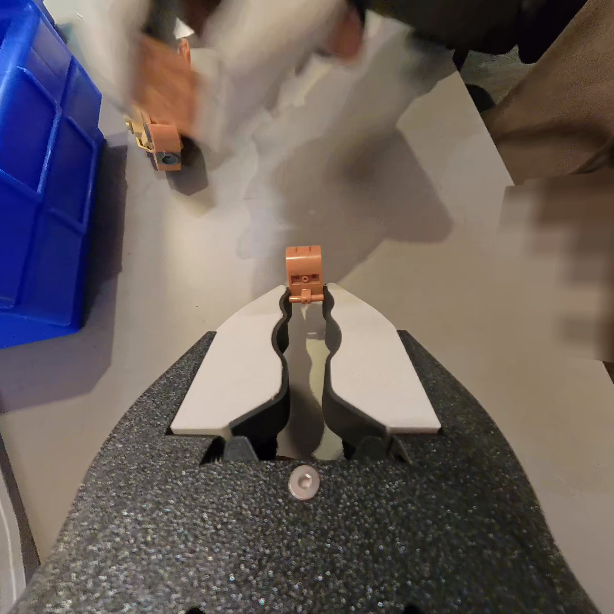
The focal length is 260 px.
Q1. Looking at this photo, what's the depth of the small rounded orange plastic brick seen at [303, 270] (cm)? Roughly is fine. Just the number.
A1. 12

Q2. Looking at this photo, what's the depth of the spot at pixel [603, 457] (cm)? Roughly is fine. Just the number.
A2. 13

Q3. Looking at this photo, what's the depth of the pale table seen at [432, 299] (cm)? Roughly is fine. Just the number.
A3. 16

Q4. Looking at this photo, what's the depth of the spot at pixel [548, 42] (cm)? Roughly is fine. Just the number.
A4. 23

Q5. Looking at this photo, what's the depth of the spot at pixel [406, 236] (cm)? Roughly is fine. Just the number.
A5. 18

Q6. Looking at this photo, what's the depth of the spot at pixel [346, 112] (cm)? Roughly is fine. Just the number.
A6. 22

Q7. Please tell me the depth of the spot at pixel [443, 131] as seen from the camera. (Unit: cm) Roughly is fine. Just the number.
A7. 21

